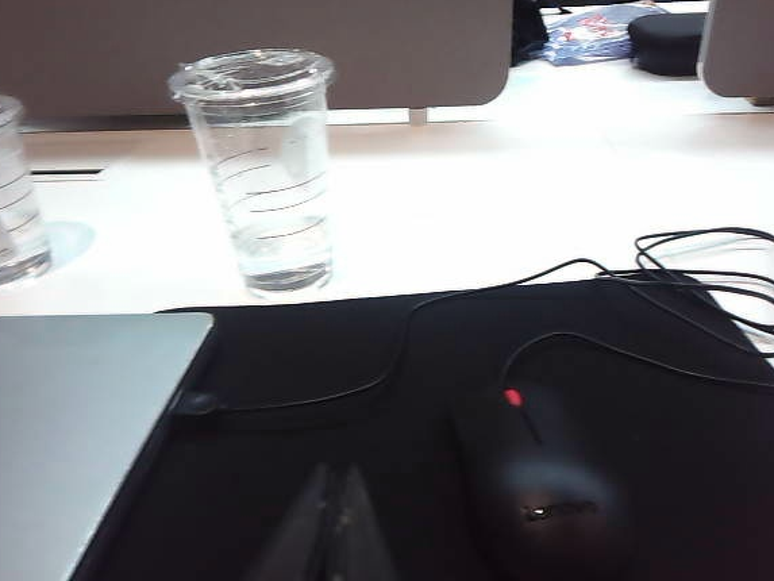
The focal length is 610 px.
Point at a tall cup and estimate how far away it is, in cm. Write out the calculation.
Position in the image: (262, 176)
Edge pixels: (251, 50), (251, 291)
Size in the image = 291 - 50 = 241 px
Physical size: about 15.6 cm
Distance = focal length * physical size / size in the image = 610 * 15.6 / 241 = 39.5 cm
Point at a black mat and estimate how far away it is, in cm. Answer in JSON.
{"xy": [661, 474], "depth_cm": 26.9}
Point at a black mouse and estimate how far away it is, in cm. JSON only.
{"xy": [539, 487], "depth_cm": 23.1}
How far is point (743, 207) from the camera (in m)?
0.49
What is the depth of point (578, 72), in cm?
87.4
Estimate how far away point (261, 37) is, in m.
0.67
